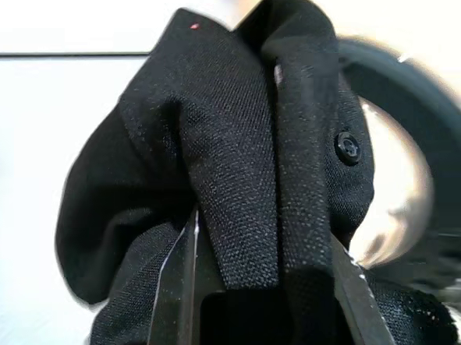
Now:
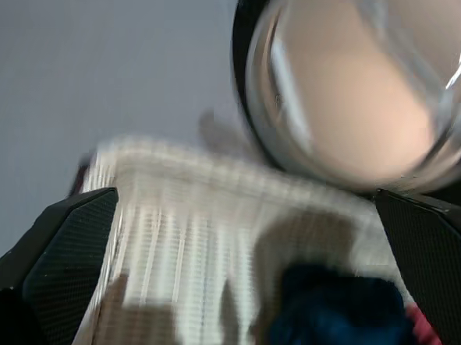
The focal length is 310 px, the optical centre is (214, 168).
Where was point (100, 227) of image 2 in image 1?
on the gripper
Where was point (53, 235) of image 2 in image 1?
on the gripper
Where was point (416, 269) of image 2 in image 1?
on the gripper
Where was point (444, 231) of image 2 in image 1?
on the gripper
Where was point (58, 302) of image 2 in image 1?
on the gripper
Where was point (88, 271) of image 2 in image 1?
on the gripper
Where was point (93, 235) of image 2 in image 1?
on the gripper
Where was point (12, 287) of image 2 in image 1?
on the gripper
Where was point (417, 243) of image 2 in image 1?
on the gripper
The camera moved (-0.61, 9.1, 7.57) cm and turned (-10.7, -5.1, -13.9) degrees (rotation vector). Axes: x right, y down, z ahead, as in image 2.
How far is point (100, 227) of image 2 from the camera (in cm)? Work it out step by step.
Same point in image 1: it moves with the camera, so can't triangulate
Depth: about 9.3 cm
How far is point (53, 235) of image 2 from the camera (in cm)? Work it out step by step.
Same point in image 1: it moves with the camera, so can't triangulate
Depth: about 7.0 cm
